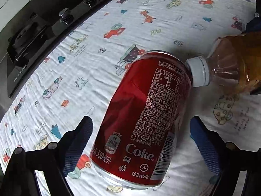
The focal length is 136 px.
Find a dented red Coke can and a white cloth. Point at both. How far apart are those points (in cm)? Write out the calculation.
Dented red Coke can: pixel (143, 117), depth ≈ 8.8 cm
White cloth: pixel (162, 11), depth ≈ 25.0 cm
Difference in the image plane ≈ 17.1 cm
Depth difference = 25.0 - 8.8 = 16.2 cm
Straight-line distance = √(difference in the image plane² + depth difference²) = √(17.1² + 16.2²) = 23.6 cm
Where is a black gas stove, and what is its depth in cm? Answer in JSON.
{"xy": [37, 42], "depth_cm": 36.5}
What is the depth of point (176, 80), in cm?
10.3
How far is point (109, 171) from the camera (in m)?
0.071
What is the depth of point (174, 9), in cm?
24.9
